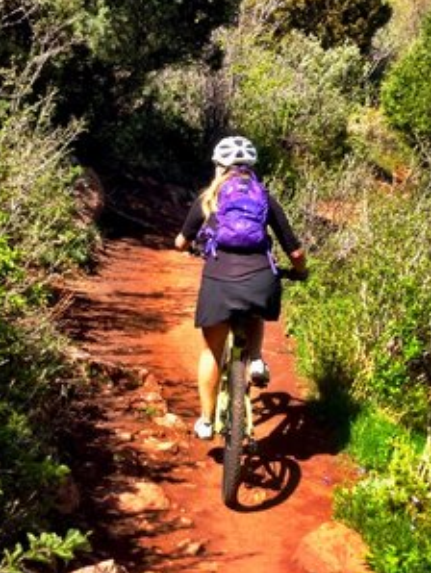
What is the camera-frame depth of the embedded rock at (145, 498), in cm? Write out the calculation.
Opposite edges: (115, 503), (167, 496)
True span parallel to the image plane: about 30.0 cm
Span in the image = sqrt((167 - 115)^2 + (503 - 496)^2) = 52 px
Focal length: about 840 px
Depth = focal length * true span / span in the image = 840 * 30.0 / 52 = 484.6 cm
